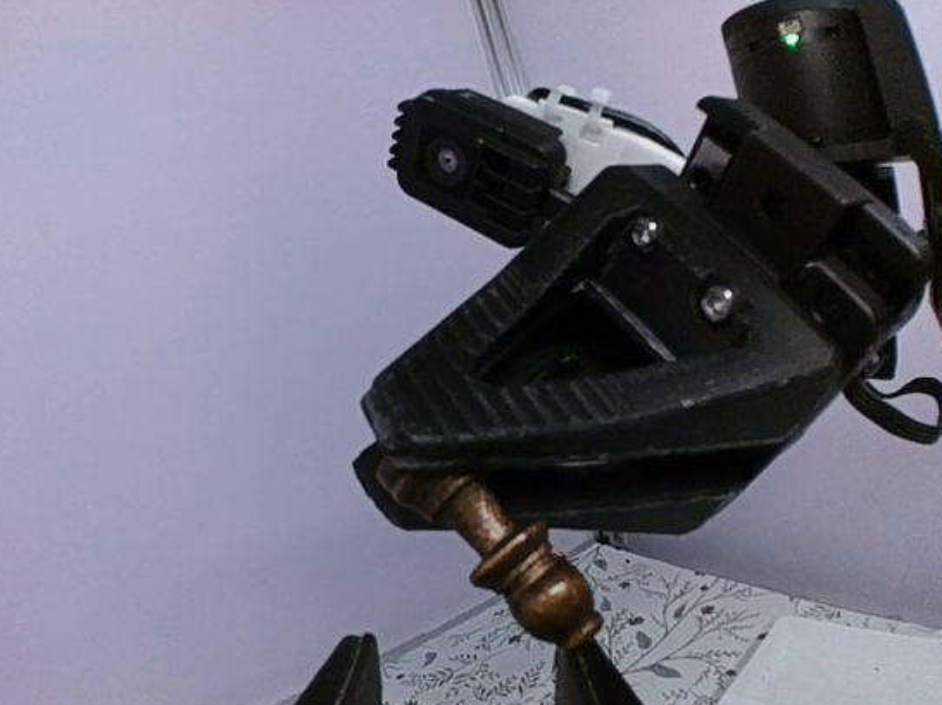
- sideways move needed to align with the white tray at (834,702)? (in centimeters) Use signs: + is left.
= -28.3
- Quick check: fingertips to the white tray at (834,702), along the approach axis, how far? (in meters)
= 0.133
